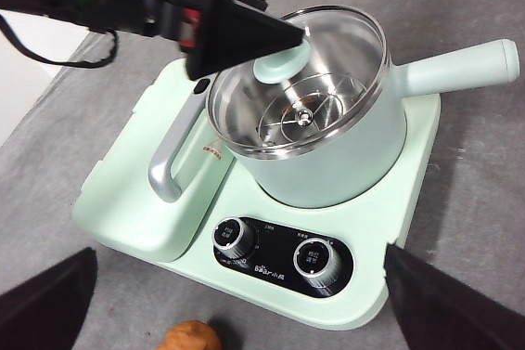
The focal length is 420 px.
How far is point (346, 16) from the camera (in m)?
0.35
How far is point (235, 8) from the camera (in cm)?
28.9
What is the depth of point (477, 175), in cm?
37.6
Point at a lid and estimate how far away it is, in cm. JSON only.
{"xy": [279, 104], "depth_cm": 36.9}
